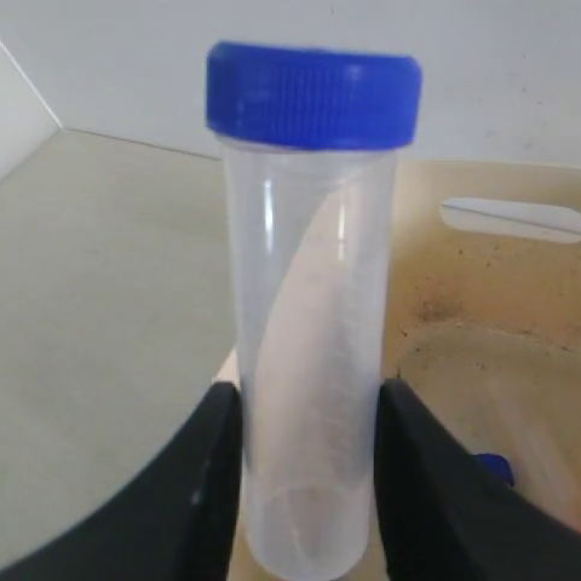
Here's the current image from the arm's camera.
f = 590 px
### distance from fingertips to the blue cap at [275, 96] in cm?
I'd put it at 6.7 cm.

